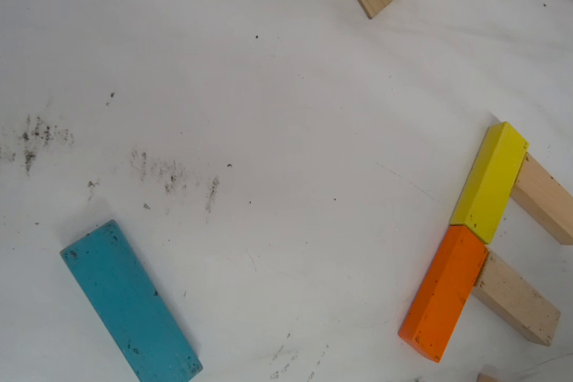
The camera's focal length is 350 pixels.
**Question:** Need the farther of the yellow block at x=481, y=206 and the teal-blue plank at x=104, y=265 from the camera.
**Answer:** yellow block

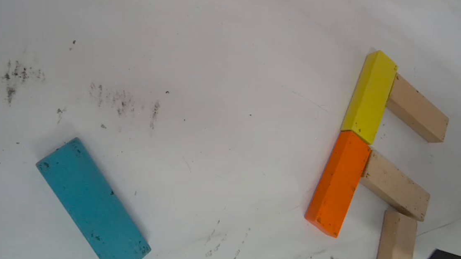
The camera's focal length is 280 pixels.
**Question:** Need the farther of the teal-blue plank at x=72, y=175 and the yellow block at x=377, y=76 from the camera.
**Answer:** yellow block

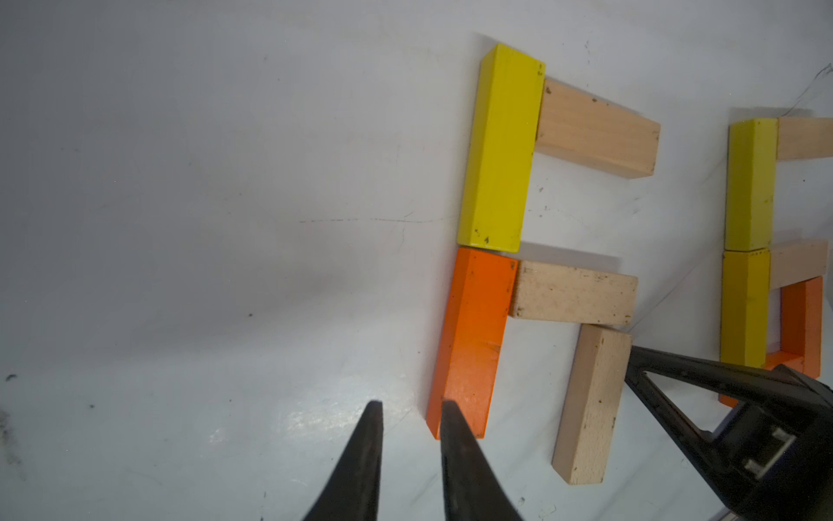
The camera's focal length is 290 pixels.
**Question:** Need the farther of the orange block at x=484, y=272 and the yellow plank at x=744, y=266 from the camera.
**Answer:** yellow plank

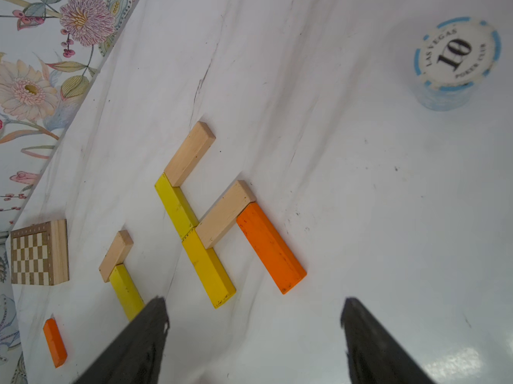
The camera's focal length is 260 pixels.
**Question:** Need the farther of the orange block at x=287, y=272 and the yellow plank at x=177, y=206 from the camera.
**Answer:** yellow plank

